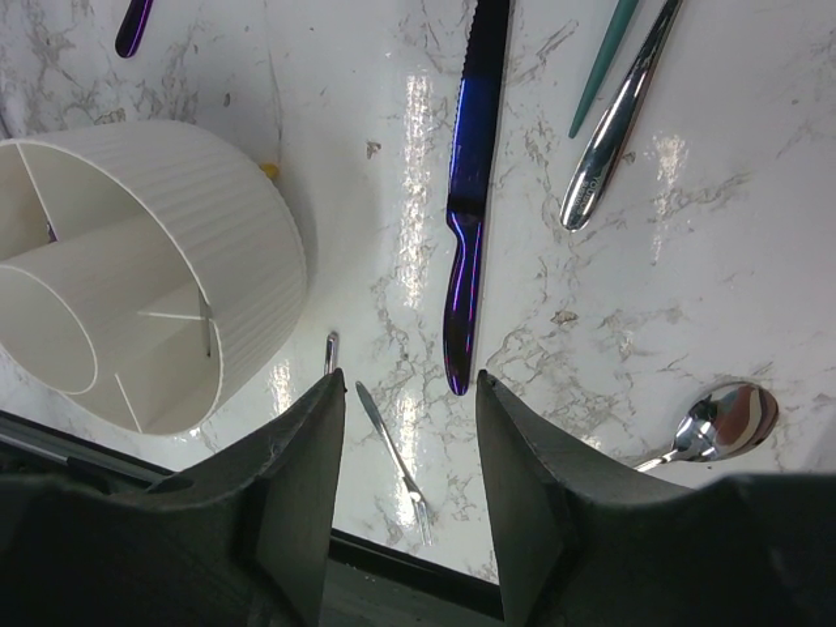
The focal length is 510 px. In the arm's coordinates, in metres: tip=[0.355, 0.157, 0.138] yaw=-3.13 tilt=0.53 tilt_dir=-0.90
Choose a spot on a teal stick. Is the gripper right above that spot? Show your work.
Teal stick: pixel (608, 55)
Where the gripper would land: (496, 252)
Error right in the image ~ 0.040 m
Error up in the image ~ 0.089 m
Image right, in the arm's axes = (cos(yaw), sin(yaw)) = (cos(-3.13), sin(-3.13)) = (-1.000, -0.012)
Image up, in the arm's axes = (-sin(yaw), cos(yaw)) = (0.012, -1.000)
Move = error right * image right + error up * image up = 0.040 * (-1.000, -0.012) + 0.089 * (0.012, -1.000) = (-0.039, -0.089) m
Goal = tip + move = (0.355, 0.157) + (-0.039, -0.089) = (0.316, 0.068) m
Distance to move = sqrt((-0.039)**2 + (-0.089)**2) = 0.097 m
Lined up (within 0.02 m)? 0.097 >= 0.02, so no
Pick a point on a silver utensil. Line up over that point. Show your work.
Silver utensil: pixel (733, 418)
Where the gripper would land: (496, 252)
Error right in the image ~ 0.123 m
Error up in the image ~ -0.071 m
Image right, in the arm's axes = (cos(yaw), sin(yaw)) = (cos(-3.13), sin(-3.13)) = (-1.000, -0.012)
Image up, in the arm's axes = (-sin(yaw), cos(yaw)) = (0.012, -1.000)
Move = error right * image right + error up * image up = 0.123 * (-1.000, -0.012) + (-0.071) * (0.012, -1.000) = (-0.124, 0.070) m
Goal = tip + move = (0.355, 0.157) + (-0.124, 0.070) = (0.231, 0.227) m
Distance to move = sqrt((-0.124)**2 + 0.070**2) = 0.142 m
Lined up before the move (within 0.02 m)? 0.142 >= 0.02, so no
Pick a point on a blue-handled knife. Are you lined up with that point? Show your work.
Blue-handled knife: pixel (477, 116)
Where the gripper would land: (496, 252)
Error right in the image ~ -0.012 m
Error up in the image ~ 0.064 m
Image right, in the arm's axes = (cos(yaw), sin(yaw)) = (cos(-3.13), sin(-3.13)) = (-1.000, -0.012)
Image up, in the arm's axes = (-sin(yaw), cos(yaw)) = (0.012, -1.000)
Move = error right * image right + error up * image up = -0.012 * (-1.000, -0.012) + 0.064 * (0.012, -1.000) = (0.013, -0.064) m
Goal = tip + move = (0.355, 0.157) + (0.013, -0.064) = (0.368, 0.093) m
Distance to move = sqrt(0.013**2 + (-0.064)**2) = 0.065 m
Lined up (within 0.02 m)? 0.065 >= 0.02, so no
